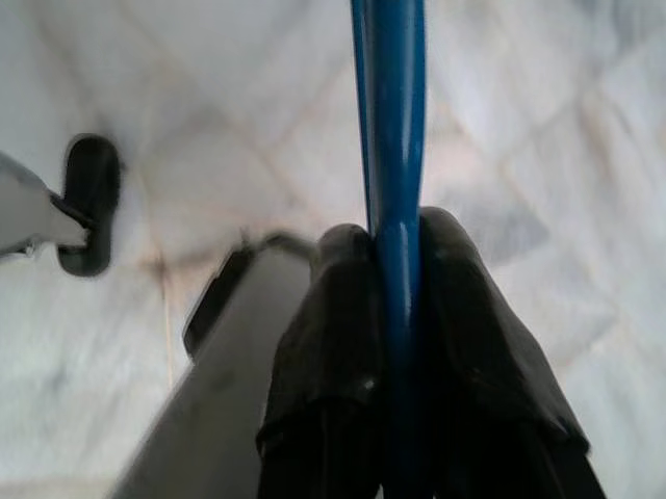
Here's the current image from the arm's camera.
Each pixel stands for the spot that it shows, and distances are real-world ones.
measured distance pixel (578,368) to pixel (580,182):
11.7 inches
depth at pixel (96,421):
23.8 inches
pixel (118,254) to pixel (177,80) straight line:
10.0 inches
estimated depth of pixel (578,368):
26.4 inches
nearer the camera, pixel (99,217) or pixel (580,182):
pixel (99,217)
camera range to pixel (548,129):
25.1 inches
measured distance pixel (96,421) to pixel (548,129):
31.6 inches
